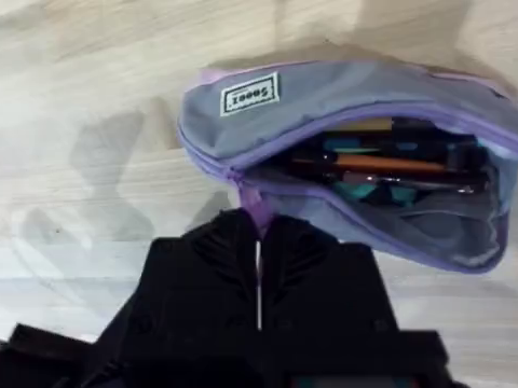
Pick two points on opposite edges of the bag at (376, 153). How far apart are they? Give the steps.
True size ≈ 20.5 cm
Endpoints: (182, 108), (513, 185)
Apparent size = √((513 − 182)² + (185 − 108)²) = 340 px
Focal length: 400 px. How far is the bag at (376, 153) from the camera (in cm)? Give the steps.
Distance = focal length × true size / apparent size = 400 × 20.5 / 340 = 24.1 cm
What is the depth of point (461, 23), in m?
0.24
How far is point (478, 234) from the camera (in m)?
0.23
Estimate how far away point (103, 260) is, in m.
0.44
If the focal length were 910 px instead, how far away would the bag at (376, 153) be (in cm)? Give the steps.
Distance = focal length × true size / apparent size = 910 × 20.5 / 340 = 54.9 cm
